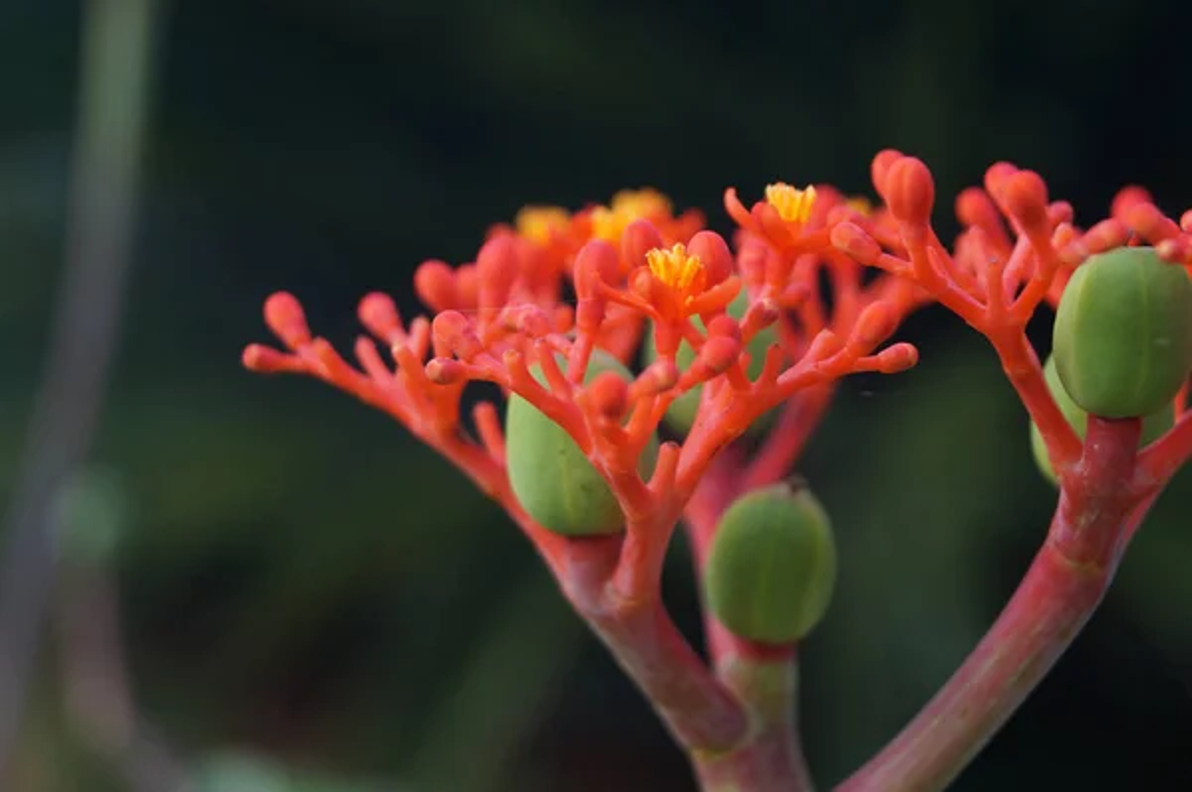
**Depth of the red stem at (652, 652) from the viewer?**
6 in.

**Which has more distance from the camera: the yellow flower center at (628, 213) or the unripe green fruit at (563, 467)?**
The yellow flower center.

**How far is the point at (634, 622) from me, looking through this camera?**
6 in.

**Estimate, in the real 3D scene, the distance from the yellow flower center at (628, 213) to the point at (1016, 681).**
2 in.

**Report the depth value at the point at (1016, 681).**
6 in.

